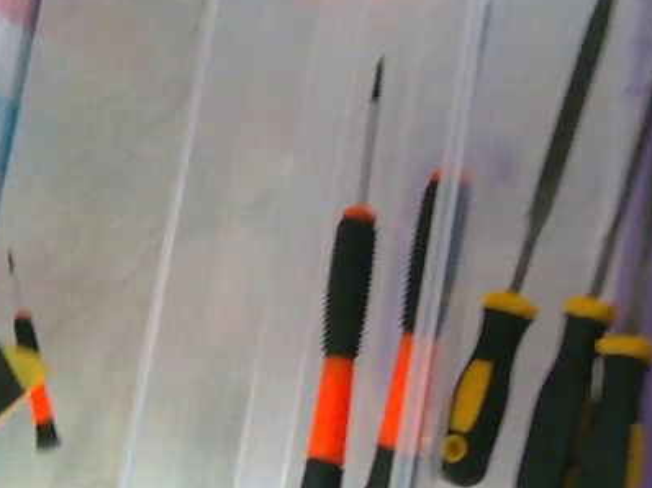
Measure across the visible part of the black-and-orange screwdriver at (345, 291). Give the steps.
Actual span ~ 1.3 cm
Edge pixels: (326, 289), (367, 294)
Apparent span = sqrt((367 - 326)**2 + (294 - 289)**2) = 41 px
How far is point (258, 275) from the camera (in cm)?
40.0
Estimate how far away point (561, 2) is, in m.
0.296
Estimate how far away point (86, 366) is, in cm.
51.5
